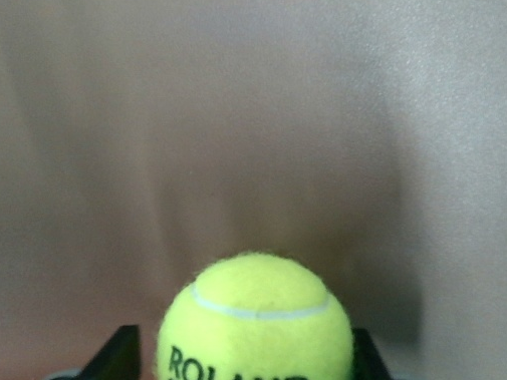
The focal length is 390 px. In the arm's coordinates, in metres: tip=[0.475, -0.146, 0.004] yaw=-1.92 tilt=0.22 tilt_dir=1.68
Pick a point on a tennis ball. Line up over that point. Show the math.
Tennis ball: at (255, 348)
Going straight down, the gripper lands at: (250, 332)
Error right in the image ≈ 0.015 m
Error up in the image ≈ 0.028 m (measured in the arm's xy plane; from this camera angle, the point appears below the landing spot)
Image right, in the arm's axes = (cos(yaw), sin(yaw)) = (cos(-1.92), sin(-1.92)) = (-0.342, -0.940)
Image up, in the arm's axes = (-sin(yaw), cos(yaw)) = (0.940, -0.342)
Move = error right * image right + error up * image up = 0.015 * (-0.342, -0.940) + 0.028 * (0.940, -0.342) = (0.021, -0.024) m
New position = tip + move = (0.475, -0.146) + (0.021, -0.024) = (0.496, -0.170) m
Distance to move = sqrt(0.021^2 + (-0.024)^2) = 0.032 m
Lined up before moving (within 0.02 m)? 0.032 >= 0.02, so no
